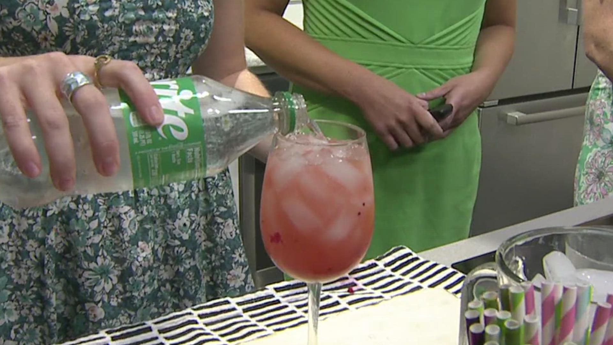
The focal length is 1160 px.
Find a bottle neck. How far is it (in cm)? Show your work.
Position in the image: (289, 111)
Edge pixels: (287, 92), (292, 131)
Size in the image = √((292 - 287)² + (131 - 92)²) = 39 px
Real size ≈ 2.9 cm
Depth = focal length × real size / size in the image = 1160 × 2.9 / 39 = 86.3 cm
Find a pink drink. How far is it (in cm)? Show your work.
Position in the image: (317, 207)
Edge pixels: (315, 282), (319, 141)
Size in the image = √((319 - 315)² + (282 - 141)²) = 141 px
Real size ≈ 9.7 cm
Depth = focal length × real size / size in the image = 1160 × 9.7 / 141 = 79.8 cm
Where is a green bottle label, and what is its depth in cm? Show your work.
Position in the image: (167, 138)
Edge pixels: (159, 183), (177, 79)
Size in the image = √((177 - 159)² + (183 - 79)²) = 106 px
Real size ≈ 7.1 cm
Depth = focal length × real size / size in the image = 1160 × 7.1 / 106 = 77.7 cm
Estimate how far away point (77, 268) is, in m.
0.992
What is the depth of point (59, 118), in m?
0.731
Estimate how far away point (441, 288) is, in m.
0.939
